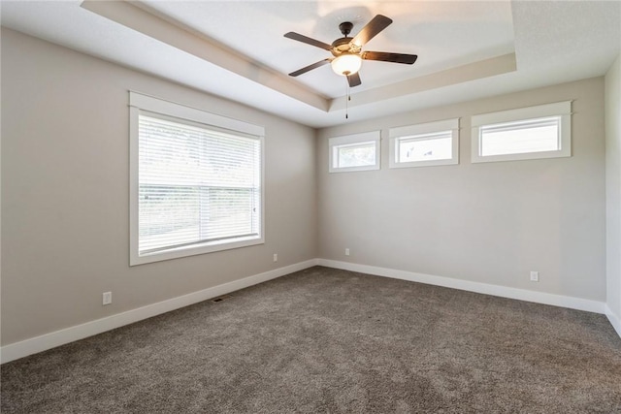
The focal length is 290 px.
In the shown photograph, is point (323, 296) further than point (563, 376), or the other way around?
point (323, 296)

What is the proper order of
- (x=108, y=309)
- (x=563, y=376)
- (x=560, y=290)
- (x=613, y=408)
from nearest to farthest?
(x=613, y=408) → (x=563, y=376) → (x=108, y=309) → (x=560, y=290)

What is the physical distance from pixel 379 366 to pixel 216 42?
11.0 feet

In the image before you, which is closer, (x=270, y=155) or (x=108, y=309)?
(x=108, y=309)

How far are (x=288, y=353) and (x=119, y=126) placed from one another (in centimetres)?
281

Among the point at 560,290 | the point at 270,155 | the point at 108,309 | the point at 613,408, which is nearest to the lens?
the point at 613,408

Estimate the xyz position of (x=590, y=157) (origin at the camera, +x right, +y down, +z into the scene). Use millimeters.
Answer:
(3245, -574, 3332)

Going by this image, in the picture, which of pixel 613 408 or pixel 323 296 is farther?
pixel 323 296

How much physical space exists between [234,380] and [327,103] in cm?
393

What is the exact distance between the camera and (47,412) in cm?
178

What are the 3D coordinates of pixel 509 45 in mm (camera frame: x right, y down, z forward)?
(2047, -1664, 2951)

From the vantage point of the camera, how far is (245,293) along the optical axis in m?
4.02

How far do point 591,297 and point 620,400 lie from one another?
1.94 m

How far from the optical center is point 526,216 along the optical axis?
370 centimetres

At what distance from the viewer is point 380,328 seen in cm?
292

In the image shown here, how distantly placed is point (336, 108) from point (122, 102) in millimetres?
2855

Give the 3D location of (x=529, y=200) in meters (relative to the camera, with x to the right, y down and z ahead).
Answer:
(2.80, -0.09, 3.68)

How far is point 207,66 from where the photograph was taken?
303 cm

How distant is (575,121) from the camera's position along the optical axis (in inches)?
134

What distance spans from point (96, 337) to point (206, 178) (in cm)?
207

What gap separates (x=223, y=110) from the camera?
400 centimetres

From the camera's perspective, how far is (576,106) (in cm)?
339

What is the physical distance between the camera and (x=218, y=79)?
3334 mm
